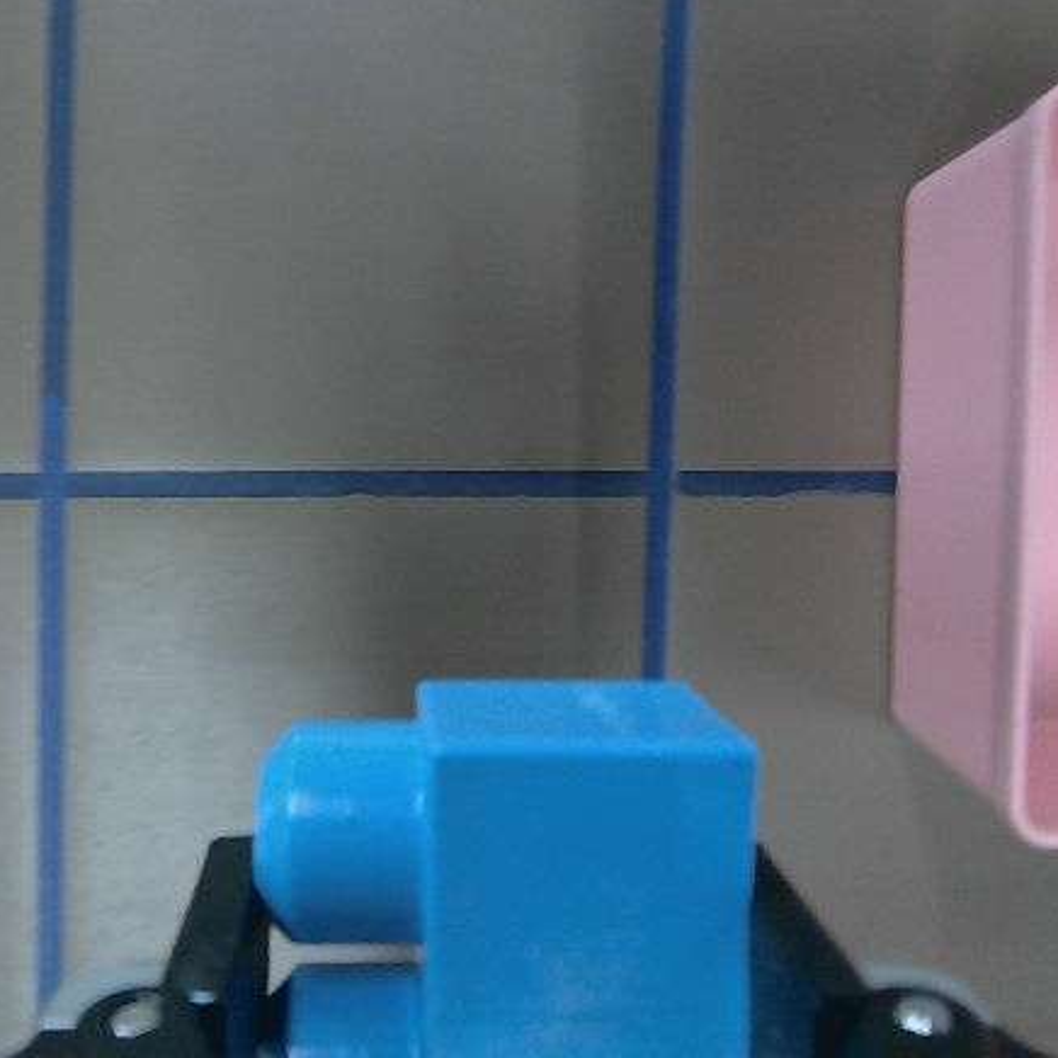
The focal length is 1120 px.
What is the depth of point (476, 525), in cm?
46.0
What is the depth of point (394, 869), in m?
0.132
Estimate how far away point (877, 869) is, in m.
0.479
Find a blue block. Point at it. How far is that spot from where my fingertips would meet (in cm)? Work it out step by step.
Where the fingertips would meet: at (501, 883), depth: about 16.0 cm
Blue block: at (549, 833), depth: about 12.8 cm
Ahead = object depth - fingertip depth = 12.8 - 16.0 = -3.2 cm
Right of the fingertips: about 0.3 cm
Down from the fingertips: about -1.7 cm
Total distance = sqrt(ahead^2 + right^2 + down^2) = sqrt((-3.2)^2 + 0.3^2 + (-1.7)^2) = 3.6 cm
